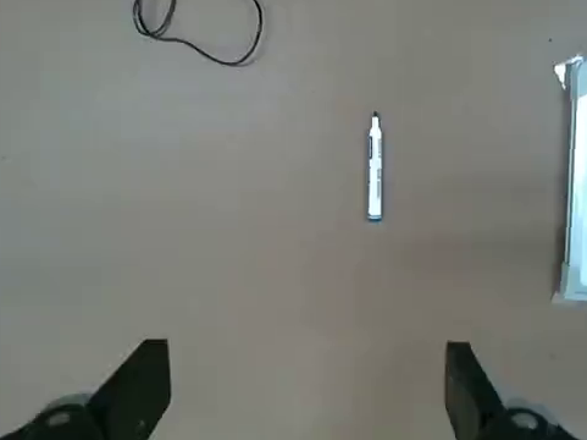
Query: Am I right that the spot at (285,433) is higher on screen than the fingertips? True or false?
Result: false
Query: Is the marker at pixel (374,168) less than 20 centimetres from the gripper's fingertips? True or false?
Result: false
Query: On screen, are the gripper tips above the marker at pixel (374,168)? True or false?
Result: false
